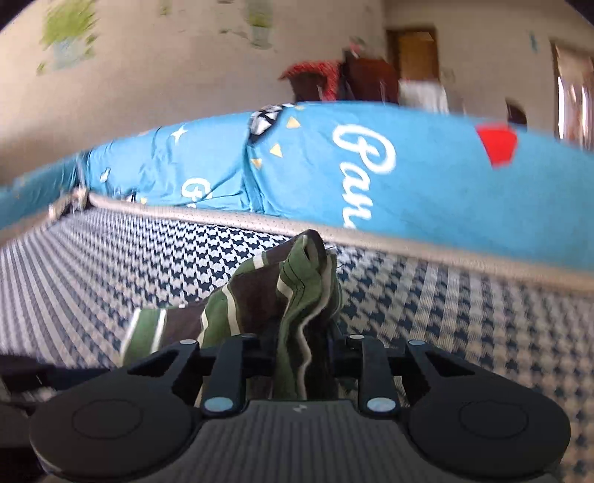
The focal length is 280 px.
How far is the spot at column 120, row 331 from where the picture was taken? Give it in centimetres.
Approximately 22.5 cm.
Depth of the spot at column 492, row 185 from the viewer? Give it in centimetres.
About 25.5 cm.
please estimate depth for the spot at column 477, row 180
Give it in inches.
10.4 in from the camera.
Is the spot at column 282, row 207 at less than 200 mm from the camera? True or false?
False
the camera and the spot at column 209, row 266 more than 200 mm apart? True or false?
True
